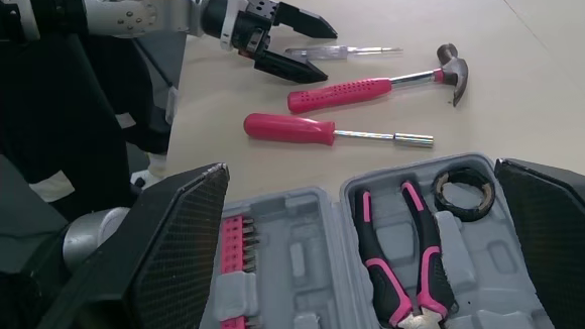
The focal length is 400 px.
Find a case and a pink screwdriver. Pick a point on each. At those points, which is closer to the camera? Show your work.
Case: at (310, 285), depth ≈ 26.9 cm
Pink screwdriver: at (263, 127), depth ≈ 37.9 cm
Compare the depths: 26.9 < 37.9
Closer: case
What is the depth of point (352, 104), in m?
0.41
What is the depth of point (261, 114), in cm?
39.1
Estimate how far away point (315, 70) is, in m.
0.43
